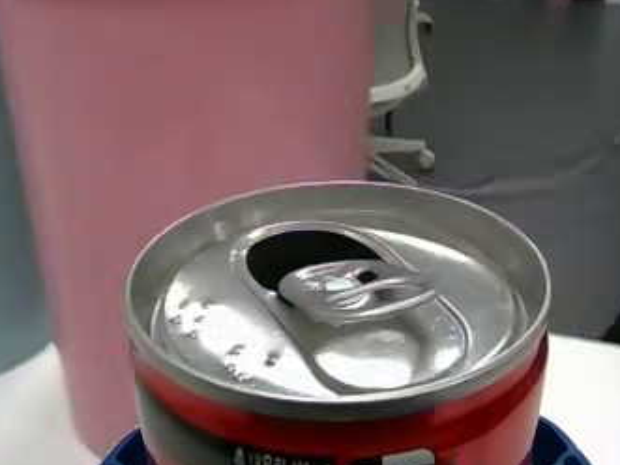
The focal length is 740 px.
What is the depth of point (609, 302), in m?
2.083
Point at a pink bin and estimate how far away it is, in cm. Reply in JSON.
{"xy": [128, 89], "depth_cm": 25.0}
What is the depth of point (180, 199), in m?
0.268
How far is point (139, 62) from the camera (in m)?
0.245
